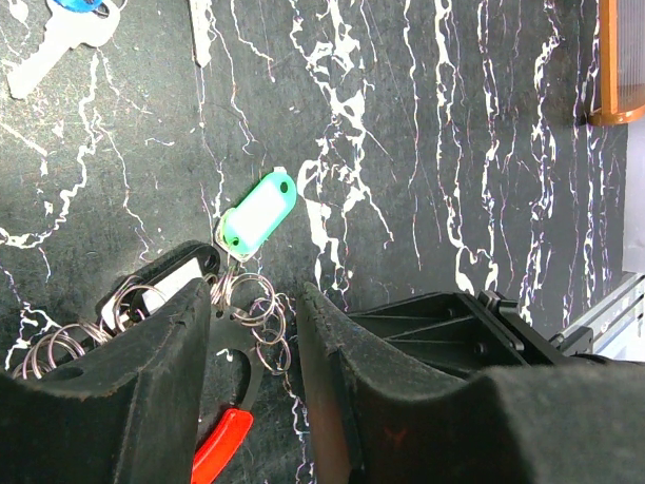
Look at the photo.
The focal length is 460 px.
To grasp the green-tagged key, what opening width is needed in centimeters? Tell me briefly.
Somewhere near 2.2 cm.
Tell me how far into the scene the red grip sits, measured from the camera. Measure in centimeters. Tell me briefly.
I'd say 22.0 cm.
